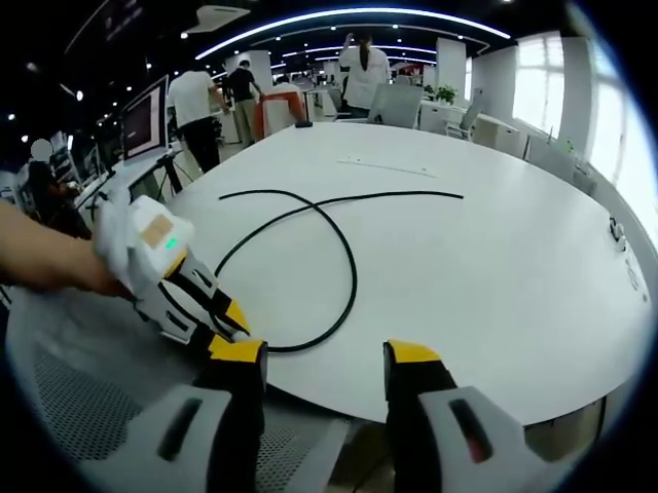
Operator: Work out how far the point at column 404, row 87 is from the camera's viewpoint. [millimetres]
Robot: 1147 mm.
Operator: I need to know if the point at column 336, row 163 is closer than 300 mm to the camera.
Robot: No.
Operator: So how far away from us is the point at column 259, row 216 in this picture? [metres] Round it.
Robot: 0.42 m.
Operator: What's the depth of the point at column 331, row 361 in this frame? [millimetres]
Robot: 215 mm.
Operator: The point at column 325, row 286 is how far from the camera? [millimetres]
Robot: 290 mm.
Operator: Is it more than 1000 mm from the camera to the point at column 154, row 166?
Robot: No.
